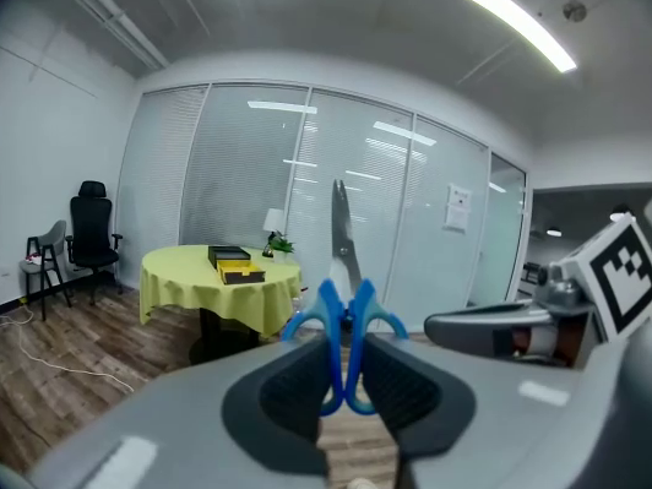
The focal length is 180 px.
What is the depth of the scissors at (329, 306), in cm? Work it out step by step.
Physical span: about 5.9 cm
Opposite edges: (288, 325), (373, 288)
Span in the image = sqrt((373 - 288)^2 + (325 - 288)^2) = 93 px
Depth = focal length * physical span / span in the image = 180 * 5.9 / 93 = 11.4 cm
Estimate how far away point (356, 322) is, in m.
0.10
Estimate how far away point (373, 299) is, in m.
0.11
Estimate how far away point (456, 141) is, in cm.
175.5
